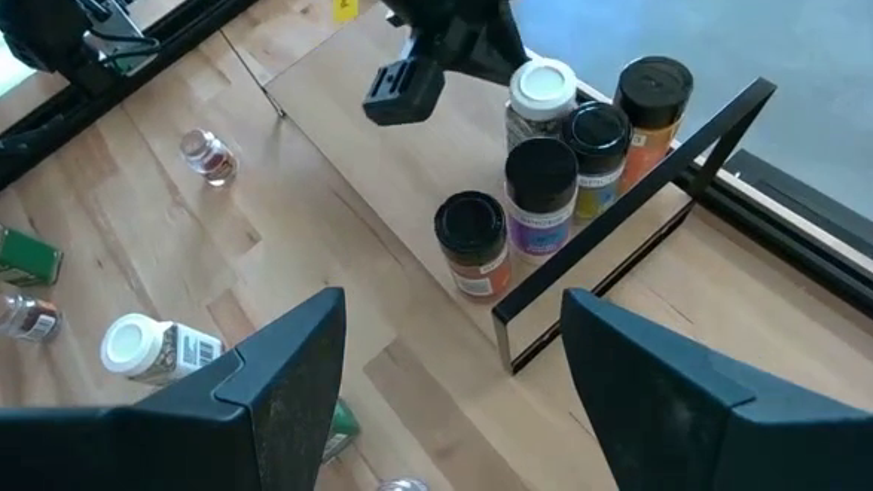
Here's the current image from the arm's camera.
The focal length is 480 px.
Question: Is the x-value of the black-lidded jar at 469,216 larger than that of the white-lidded jar at 155,351 in the image?
Answer: yes

Question: From the camera's view, which side of the black-lidded jar at 469,216 faces away from the white-lidded jar at 155,351, right or left, so a sideways reach there won't hit the white-lidded jar at 155,351?
Answer: right

